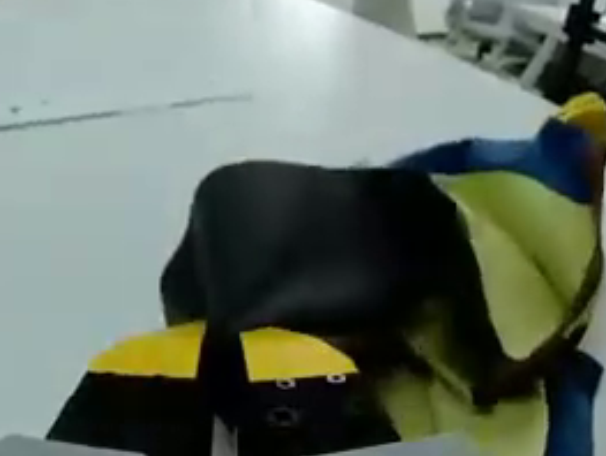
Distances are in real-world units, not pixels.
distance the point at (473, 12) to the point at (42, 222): 3394 mm.
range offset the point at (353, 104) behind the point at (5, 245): 285 mm.
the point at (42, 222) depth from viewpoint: 283 mm.
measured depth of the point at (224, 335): 117 mm.
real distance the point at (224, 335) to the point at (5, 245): 211 mm.
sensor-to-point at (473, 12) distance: 3029 mm.
